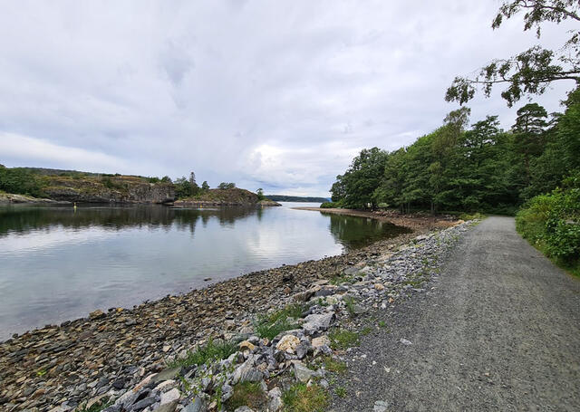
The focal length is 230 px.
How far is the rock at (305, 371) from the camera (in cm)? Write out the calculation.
Edges: (293, 361), (314, 376)
Real size ≈ 35.9 cm
Size in pixels = √((314 − 293)² + (376 − 361)²) = 26 px
Depth = focal length × real size ÷ size in pixels = 230 × 35.9 ÷ 26 = 317.6 cm
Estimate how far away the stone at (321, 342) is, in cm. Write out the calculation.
Edges: (311, 344), (329, 339)
Real size ≈ 31.8 cm
Size in pixels = √((329 − 311)² + (344 − 339)²) = 19 px
Depth = focal length × real size ÷ size in pixels = 230 × 31.8 ÷ 19 = 384.9 cm
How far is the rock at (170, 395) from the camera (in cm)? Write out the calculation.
Edges: (160, 399), (180, 392)
Real size ≈ 27.5 cm
Size in pixels = √((180 − 160)² + (399 − 392)²) = 21 px
Depth = focal length × real size ÷ size in pixels = 230 × 27.5 ÷ 21 = 301.2 cm
